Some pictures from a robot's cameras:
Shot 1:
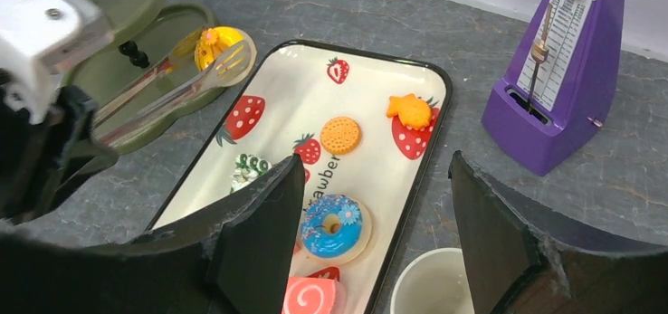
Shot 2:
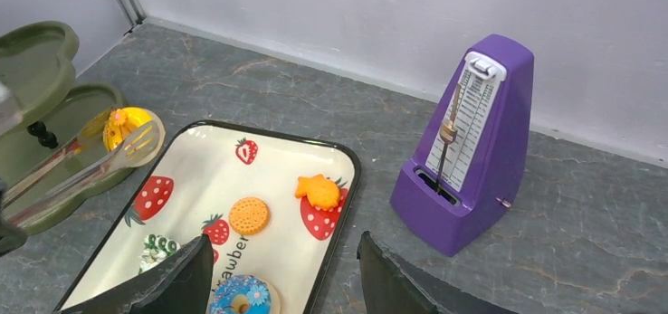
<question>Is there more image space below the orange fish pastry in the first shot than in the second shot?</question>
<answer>yes</answer>
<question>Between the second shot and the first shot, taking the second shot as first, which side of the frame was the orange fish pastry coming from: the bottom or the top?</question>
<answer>the bottom</answer>
